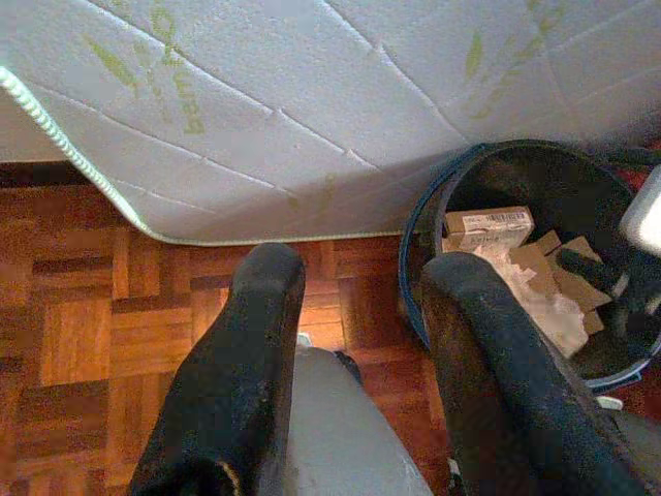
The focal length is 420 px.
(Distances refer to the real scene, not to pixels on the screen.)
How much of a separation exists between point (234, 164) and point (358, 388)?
11.87 inches

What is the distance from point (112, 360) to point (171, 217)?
0.244 m

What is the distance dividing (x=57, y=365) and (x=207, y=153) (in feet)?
1.411

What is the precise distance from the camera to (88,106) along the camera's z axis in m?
0.352

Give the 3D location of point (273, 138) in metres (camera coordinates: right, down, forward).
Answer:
(-0.058, -0.109, 0.421)

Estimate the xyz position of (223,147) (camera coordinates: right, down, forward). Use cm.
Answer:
(-10.8, -10.2, 42.6)

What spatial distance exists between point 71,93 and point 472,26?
1.043ft

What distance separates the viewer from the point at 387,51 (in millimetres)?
328

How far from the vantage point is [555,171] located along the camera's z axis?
52.8cm

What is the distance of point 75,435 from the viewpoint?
1.960ft

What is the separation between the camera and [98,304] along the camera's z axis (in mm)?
648

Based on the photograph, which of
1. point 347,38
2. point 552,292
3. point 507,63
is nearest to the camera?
point 347,38

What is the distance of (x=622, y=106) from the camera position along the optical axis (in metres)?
0.441

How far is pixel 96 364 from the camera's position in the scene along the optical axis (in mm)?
625

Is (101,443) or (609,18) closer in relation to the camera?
(609,18)

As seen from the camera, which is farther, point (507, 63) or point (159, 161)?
point (159, 161)

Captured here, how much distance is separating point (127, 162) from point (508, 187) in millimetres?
476

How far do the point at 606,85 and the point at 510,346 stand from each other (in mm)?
450

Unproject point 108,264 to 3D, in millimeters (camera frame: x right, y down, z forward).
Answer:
(-352, 25, 666)

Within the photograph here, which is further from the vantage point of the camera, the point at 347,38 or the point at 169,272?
the point at 169,272

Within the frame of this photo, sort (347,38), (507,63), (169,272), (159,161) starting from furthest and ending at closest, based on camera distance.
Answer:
(169,272)
(159,161)
(507,63)
(347,38)

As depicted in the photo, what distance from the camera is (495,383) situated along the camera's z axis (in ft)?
0.204

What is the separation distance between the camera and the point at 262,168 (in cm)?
47.4
